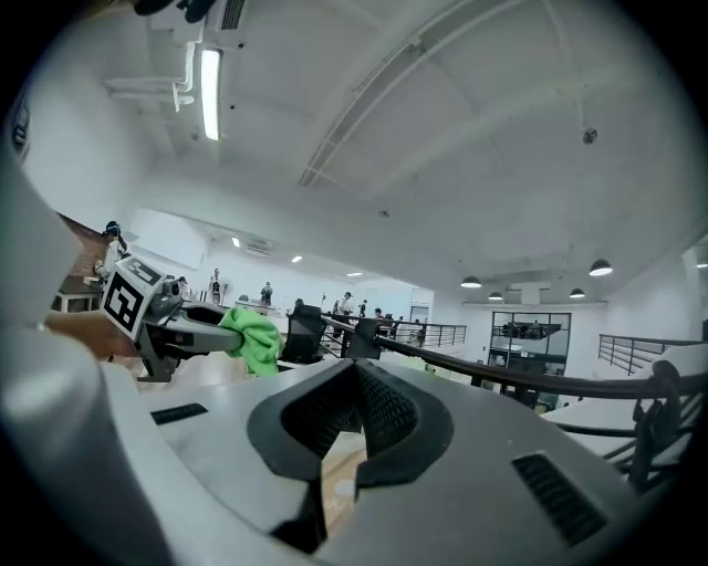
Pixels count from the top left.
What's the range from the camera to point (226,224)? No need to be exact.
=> 8 feet
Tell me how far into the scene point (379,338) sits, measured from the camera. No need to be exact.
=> 4 feet
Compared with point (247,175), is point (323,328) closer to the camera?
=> Yes
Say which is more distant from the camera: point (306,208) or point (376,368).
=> Point (306,208)
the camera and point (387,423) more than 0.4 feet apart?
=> No
